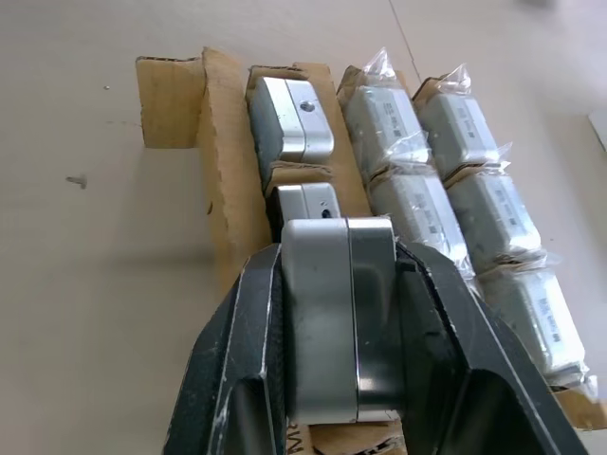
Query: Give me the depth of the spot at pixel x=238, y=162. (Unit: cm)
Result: approximately 14.9 centimetres
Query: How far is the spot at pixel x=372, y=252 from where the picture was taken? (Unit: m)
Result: approximately 0.078 metres
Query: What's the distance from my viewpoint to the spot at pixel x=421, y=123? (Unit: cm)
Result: approximately 19.2 centimetres
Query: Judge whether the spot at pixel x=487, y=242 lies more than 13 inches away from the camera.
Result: no
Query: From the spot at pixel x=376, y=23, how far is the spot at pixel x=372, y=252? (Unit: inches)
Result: approximately 10.0 inches
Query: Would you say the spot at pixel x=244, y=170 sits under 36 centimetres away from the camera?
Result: yes
